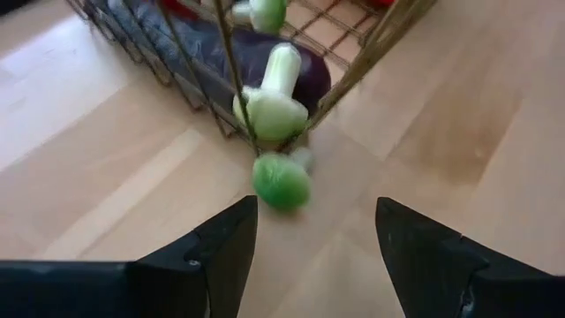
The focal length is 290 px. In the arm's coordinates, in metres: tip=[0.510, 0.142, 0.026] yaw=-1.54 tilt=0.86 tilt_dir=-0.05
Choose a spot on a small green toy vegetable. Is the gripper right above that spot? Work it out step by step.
Small green toy vegetable: pixel (282, 180)
Where the gripper would land: (301, 230)
Error right in the image ~ -0.011 m
Error up in the image ~ 0.014 m
Image right, in the arm's axes = (cos(yaw), sin(yaw)) = (cos(-1.54), sin(-1.54)) = (0.031, -1.000)
Image up, in the arm's axes = (-sin(yaw), cos(yaw)) = (1.000, 0.031)
Move = error right * image right + error up * image up = -0.011 * (0.031, -1.000) + 0.014 * (1.000, 0.031) = (0.014, 0.011) m
New position = tip + move = (0.510, 0.142) + (0.014, 0.011) = (0.524, 0.153) m
Distance to move = sqrt(0.014**2 + 0.011**2) = 0.018 m
Lined up (within 0.02 m)? 0.018 < 0.02, so yes
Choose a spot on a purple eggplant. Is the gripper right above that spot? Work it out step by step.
Purple eggplant: pixel (264, 61)
Where the gripper would land: (301, 230)
Error right in the image ~ -0.020 m
Error up in the image ~ 0.061 m
Image right, in the arm's axes = (cos(yaw), sin(yaw)) = (cos(-1.54), sin(-1.54)) = (0.031, -1.000)
Image up, in the arm's axes = (-sin(yaw), cos(yaw)) = (1.000, 0.031)
Move = error right * image right + error up * image up = -0.020 * (0.031, -1.000) + 0.061 * (1.000, 0.031) = (0.060, 0.022) m
New position = tip + move = (0.510, 0.142) + (0.060, 0.022) = (0.570, 0.164) m
Distance to move = sqrt(0.060**2 + 0.022**2) = 0.064 m
Lined up (within 0.02 m)? 0.064 >= 0.02, so no
